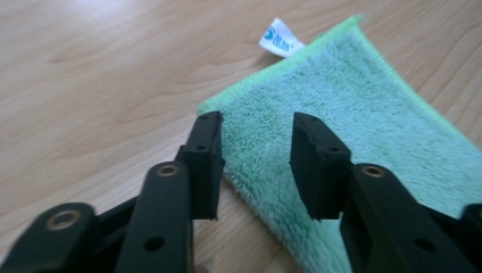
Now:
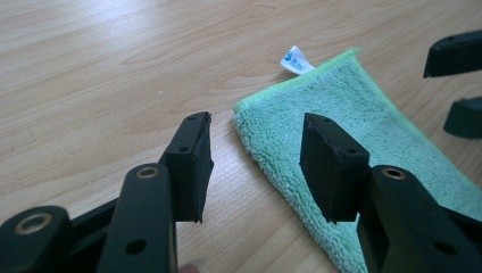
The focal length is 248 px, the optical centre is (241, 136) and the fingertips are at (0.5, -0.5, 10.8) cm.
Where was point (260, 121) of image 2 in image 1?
[232, 128]
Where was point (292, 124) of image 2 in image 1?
[276, 128]
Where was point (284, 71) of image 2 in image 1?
[266, 53]
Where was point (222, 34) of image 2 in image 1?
[185, 11]
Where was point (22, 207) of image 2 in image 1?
out of view
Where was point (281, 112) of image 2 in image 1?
[260, 112]
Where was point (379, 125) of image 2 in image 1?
[391, 116]
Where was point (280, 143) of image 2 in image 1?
[260, 155]
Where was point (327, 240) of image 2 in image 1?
out of view
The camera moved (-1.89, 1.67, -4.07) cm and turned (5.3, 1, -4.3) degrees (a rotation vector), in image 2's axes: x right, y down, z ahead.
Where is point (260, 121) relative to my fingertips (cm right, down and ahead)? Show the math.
Match in image 1: (232, 128)
Lens distortion: small
Corrected for the turn = (232, 128) rotated by (-5.3, -1, 4.3) degrees = (227, 150)
Shift in x = 227 - 260 = -33 px
Pixels from centre = 227 - 241 = -14 px
Depth = (focal length * move right - pixels from centre * move ahead) / shift = (248 * (-1.89) - (-14) * (-4.07)) / (-33) = (-468.72 - 56.98) / (-33) = -525.7 / (-33) = 15.9 cm
Right of the camera = (x - centre x) * depth / focal length = (260 - 241) * 15.9 / 248 = 1.2 cm
Down from the camera = (y - centre y) * depth / focal length = (121 - 136) * 15.9 / 248 = -1.0 cm
Offset = (right, down, depth) - fingertips = (1.2, -1.0, 15.9) - (0.5, -0.5, 10.8) = (0.7, -0.5, 5.1) cm
Would the fingertips close on that exact spot? no
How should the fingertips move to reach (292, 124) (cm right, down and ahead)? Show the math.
Match in image 1: (276, 128)
Lens distortion: small
Corrected for the turn = (276, 128) rotated by (-5.3, -1, 4.3) degrees = (271, 153)
Shift in y = 153 - 124 = 29 px
Pixels from centre = 153 - 136 = 17 px
Depth = (focal length * move down - pixels from centre * move ahead) / shift = (248 * 1.67 - 17 * (-4.07)) / 29 = (414.16 - (-69.19)) / 29 = 483.35 / 29 = 16.7 cm
Right of the camera = (x - centre x) * depth / focal length = (292 - 241) * 16.7 / 248 = 3.4 cm
Down from the camera = (y - centre y) * depth / focal length = (124 - 136) * 16.7 / 248 = -0.8 cm
Offset = (right, down, depth) - fingertips = (3.4, -0.8, 16.7) - (0.5, -0.5, 10.8) = (2.9, -0.3, 5.9) cm
Would the fingertips close on that exact spot? no
